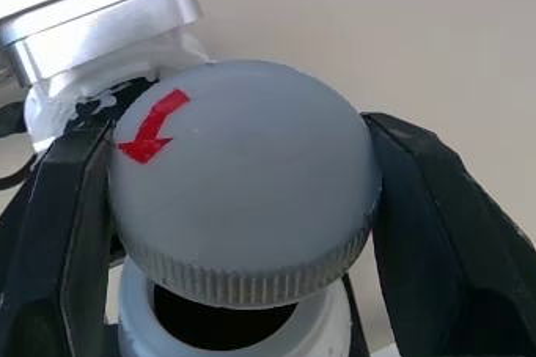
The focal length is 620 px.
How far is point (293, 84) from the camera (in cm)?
12.8
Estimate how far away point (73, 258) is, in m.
0.084
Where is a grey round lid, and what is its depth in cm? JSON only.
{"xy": [245, 172], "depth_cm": 11.3}
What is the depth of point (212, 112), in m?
0.124
